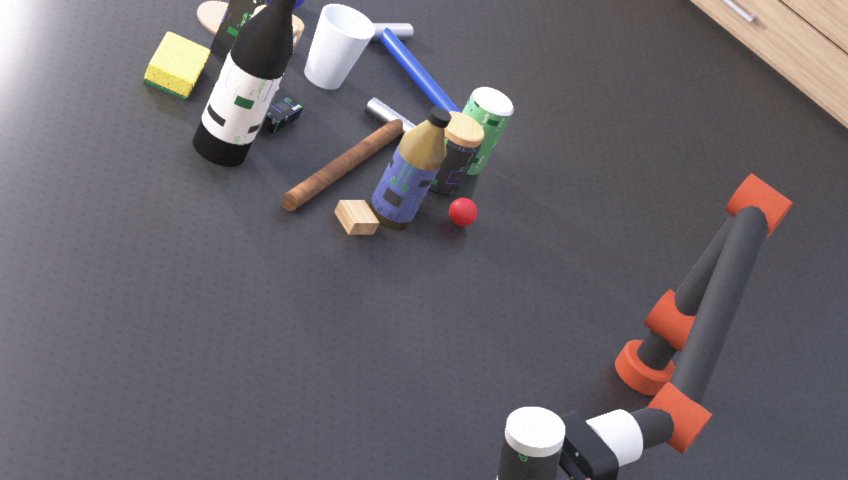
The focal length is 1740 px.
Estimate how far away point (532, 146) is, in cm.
273.9
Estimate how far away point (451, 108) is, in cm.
267.5
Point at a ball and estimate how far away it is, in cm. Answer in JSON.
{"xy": [462, 212], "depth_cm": 245.1}
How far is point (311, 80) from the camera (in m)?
2.608
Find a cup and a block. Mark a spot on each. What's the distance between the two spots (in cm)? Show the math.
Cup: at (337, 45), depth ≈ 255.6 cm
Block: at (356, 217), depth ≈ 234.8 cm
Gap in the image plane ≈ 25.8 cm
Depth gap = 255.6 - 234.8 = 20.8 cm
Straight-line distance = √(gap in the image plane² + depth gap²) = √(25.8² + 20.8²) = 33.1 cm
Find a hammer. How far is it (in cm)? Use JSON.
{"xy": [352, 155], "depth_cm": 245.4}
